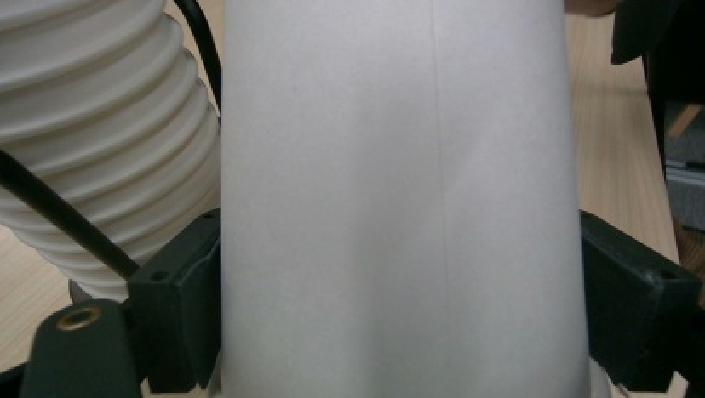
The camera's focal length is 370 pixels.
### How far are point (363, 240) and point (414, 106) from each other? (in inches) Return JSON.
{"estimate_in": 0.8}

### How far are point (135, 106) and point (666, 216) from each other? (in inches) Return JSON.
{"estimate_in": 10.5}

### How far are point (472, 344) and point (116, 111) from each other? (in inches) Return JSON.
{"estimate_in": 4.5}

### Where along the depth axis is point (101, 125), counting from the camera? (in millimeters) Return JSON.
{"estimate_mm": 108}

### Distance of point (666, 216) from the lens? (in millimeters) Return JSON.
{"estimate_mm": 207}

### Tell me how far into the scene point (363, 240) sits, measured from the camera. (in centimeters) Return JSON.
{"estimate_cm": 5.3}

